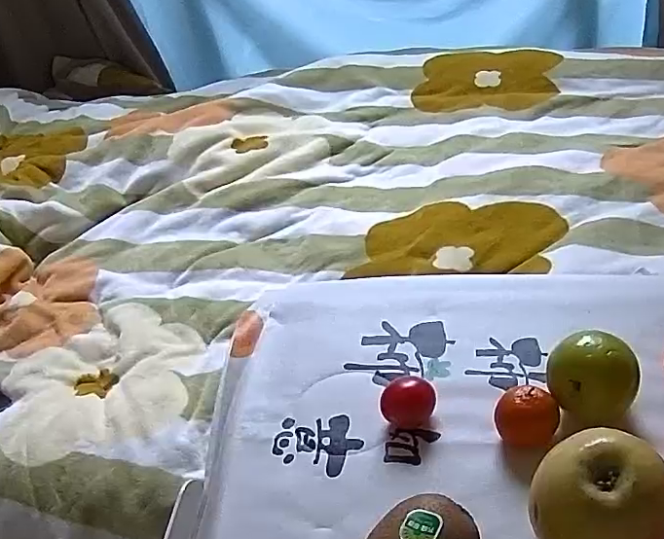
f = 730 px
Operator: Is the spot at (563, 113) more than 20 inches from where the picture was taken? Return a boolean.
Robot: true
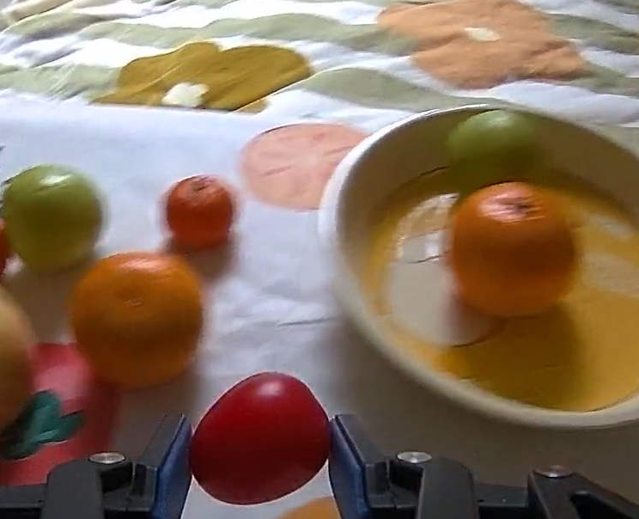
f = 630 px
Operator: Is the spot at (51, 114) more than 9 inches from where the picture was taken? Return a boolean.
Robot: true
